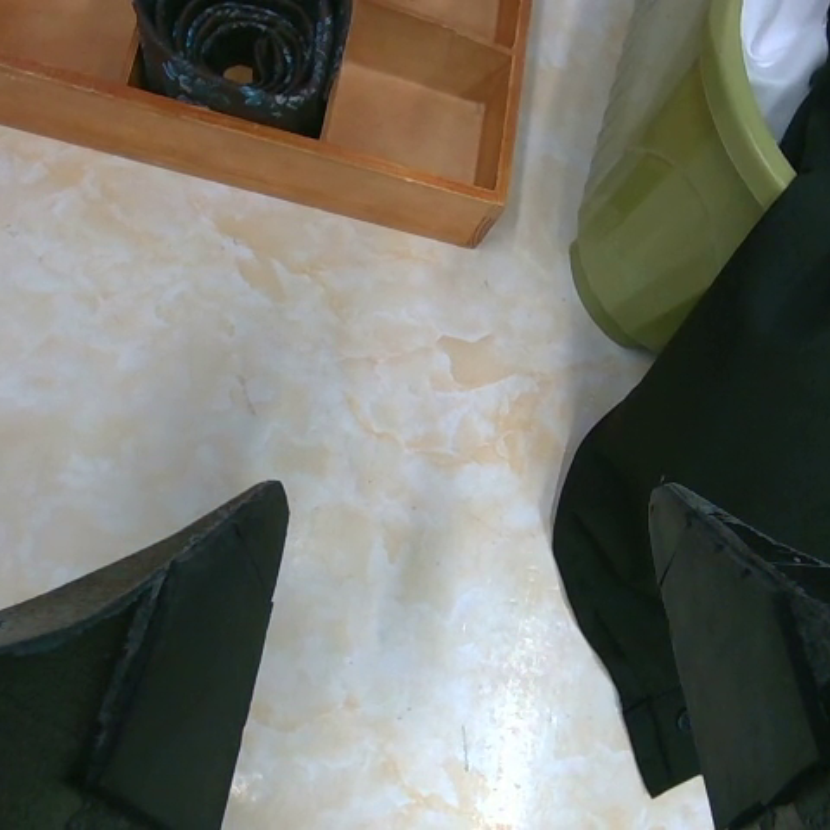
Does the part of the wooden tray at pixel 44,85 fall inside the right half of the frame?
no
Which half of the photo should I crop off to keep the part of the olive-green container at pixel 695,172, left or right?
left
